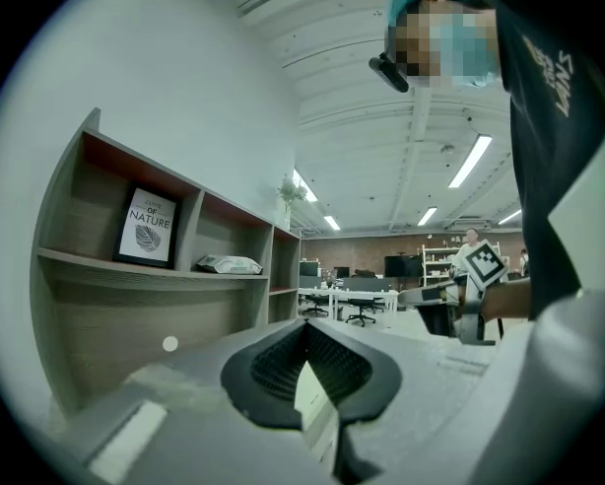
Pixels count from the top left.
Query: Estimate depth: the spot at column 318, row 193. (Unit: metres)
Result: 3.283 metres.
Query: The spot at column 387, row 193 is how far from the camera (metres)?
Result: 3.013 metres.
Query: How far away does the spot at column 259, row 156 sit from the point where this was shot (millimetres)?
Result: 715 millimetres.
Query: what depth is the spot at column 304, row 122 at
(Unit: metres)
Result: 1.578 metres.
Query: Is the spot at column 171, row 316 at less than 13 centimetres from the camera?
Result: No.
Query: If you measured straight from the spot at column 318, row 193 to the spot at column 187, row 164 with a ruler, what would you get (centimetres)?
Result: 312.0 centimetres.
